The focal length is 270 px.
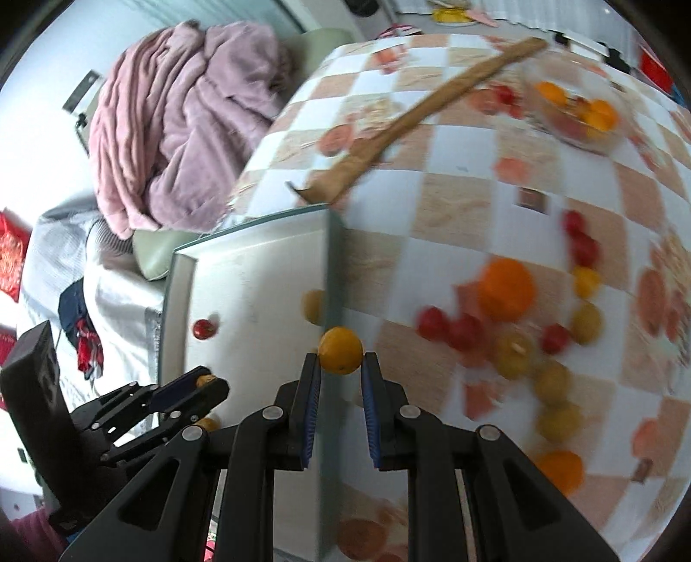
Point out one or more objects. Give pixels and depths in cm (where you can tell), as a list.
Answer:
- long wooden stick (432, 108): 21.2 cm
- checkered tabletop (454, 182): 19.0 cm
- clear bowl (575, 113)
- pink blanket (182, 121): 45.4 cm

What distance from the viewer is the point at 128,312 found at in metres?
0.61

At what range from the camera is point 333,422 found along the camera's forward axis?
174mm

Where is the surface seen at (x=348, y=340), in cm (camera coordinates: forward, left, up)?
(11.8, -0.4, -2.0)

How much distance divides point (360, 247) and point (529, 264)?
0.13 metres

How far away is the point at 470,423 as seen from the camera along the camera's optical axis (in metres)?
0.14

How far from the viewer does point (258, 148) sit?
313 mm

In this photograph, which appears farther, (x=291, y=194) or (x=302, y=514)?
(x=291, y=194)

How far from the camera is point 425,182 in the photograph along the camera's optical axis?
0.20m

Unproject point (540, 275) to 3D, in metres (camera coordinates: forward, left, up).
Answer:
(0.145, -0.139, 0.014)

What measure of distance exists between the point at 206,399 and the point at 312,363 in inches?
4.01

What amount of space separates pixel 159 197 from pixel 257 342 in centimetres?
50.9

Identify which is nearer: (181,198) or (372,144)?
(372,144)

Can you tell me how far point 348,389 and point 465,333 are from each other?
0.308 feet

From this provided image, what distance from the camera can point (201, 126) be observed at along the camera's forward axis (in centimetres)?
42.6

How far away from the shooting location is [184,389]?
16.7 centimetres

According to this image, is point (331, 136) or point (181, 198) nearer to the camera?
point (331, 136)

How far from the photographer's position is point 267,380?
0.21 meters
